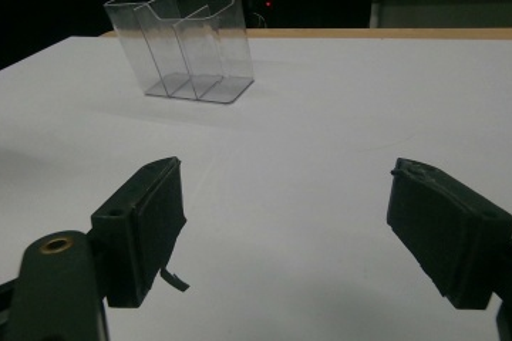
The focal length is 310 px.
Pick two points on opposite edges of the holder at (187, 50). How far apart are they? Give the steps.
True size: about 13.4 cm
Edges: (125, 51), (249, 51)
Size in pixels = 249 - 125 = 124 px
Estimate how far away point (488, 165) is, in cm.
20.5
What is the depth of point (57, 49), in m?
0.576
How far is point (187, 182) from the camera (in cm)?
24.0
